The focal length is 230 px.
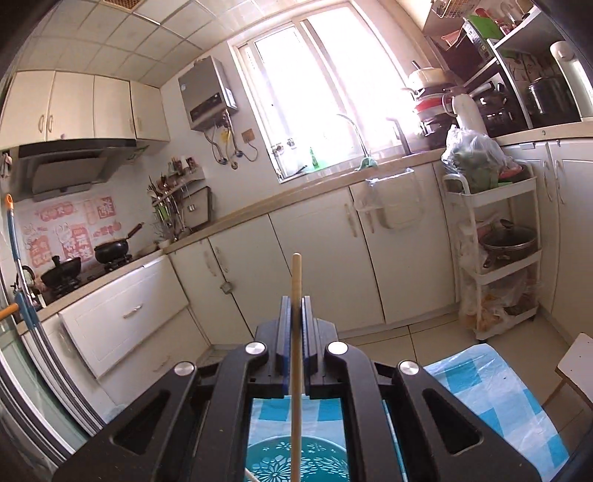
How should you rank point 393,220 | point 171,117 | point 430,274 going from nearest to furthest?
1. point 393,220
2. point 430,274
3. point 171,117

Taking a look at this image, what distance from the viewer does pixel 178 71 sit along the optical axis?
136.8 cm

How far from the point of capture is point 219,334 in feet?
4.291

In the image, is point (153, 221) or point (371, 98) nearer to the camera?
point (371, 98)

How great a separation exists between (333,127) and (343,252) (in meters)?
0.903

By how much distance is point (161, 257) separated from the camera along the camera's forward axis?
1.157 meters

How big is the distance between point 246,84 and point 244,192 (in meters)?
0.854

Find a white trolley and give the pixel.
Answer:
(497, 252)

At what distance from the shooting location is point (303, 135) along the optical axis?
140.7 centimetres

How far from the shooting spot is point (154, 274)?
108.5cm

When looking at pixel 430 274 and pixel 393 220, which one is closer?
pixel 393 220

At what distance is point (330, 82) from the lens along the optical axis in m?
1.252

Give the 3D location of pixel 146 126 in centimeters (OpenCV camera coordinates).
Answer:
(-118.7, -96.5, 133.3)

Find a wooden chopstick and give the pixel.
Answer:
(295, 282)

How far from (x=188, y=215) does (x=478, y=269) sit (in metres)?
1.764

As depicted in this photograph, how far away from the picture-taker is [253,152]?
146.9cm

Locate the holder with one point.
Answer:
(323, 459)

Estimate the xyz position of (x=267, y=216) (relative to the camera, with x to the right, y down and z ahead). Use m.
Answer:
(-0.130, -0.142, 1.002)

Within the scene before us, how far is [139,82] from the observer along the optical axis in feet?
3.979

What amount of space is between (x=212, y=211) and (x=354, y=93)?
4.368 ft
